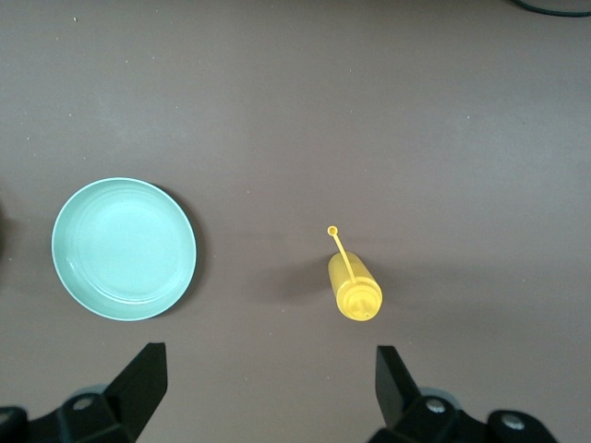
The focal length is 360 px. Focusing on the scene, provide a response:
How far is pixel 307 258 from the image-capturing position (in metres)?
0.506

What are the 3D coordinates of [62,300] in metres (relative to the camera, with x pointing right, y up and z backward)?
(-0.346, -0.114, -0.519)

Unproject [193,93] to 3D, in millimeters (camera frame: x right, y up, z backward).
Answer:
(-141, 175, -482)

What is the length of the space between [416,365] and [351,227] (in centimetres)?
22.6

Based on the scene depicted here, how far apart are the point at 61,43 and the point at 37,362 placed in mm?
459

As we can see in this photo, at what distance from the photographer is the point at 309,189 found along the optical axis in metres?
0.495

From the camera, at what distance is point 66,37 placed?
18.74 inches

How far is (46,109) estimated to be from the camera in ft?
1.601

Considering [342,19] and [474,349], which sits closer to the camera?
[342,19]

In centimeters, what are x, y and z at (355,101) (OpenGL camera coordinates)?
(7.8, 16.3, -48.1)

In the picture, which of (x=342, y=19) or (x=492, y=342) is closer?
(x=342, y=19)

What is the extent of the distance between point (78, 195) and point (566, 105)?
2.192 ft

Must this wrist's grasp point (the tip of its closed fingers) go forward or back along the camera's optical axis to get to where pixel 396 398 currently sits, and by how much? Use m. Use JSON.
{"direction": "back", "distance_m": 0.048}

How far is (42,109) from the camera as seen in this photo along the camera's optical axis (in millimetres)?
488

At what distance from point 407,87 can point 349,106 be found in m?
0.082

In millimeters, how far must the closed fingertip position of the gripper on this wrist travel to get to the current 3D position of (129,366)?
62

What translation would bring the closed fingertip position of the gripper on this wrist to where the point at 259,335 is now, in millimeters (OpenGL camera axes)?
(-46, -104, -357)

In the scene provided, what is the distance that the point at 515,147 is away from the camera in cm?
48.5

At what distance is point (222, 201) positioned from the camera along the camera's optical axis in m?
0.499

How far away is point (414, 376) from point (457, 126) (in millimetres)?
362

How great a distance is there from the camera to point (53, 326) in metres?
0.524

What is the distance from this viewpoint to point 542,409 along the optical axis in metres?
0.527

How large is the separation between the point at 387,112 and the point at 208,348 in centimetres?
42.2

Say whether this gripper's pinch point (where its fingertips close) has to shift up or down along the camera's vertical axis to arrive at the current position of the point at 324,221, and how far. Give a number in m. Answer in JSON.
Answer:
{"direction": "up", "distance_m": 0.061}
